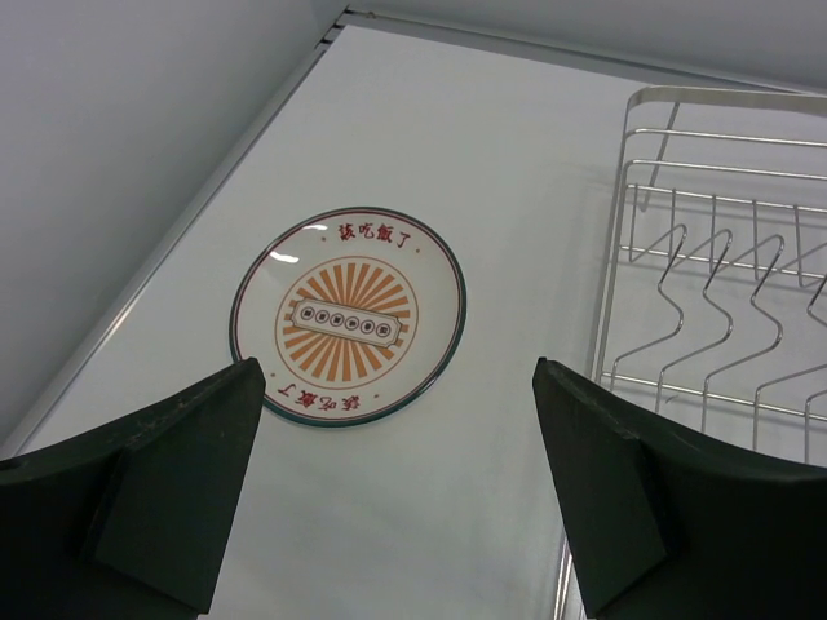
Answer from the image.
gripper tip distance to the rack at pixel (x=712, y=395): 309 millimeters
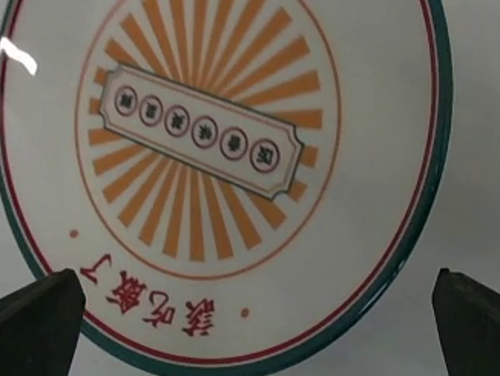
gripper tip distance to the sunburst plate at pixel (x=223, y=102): 100 millimeters
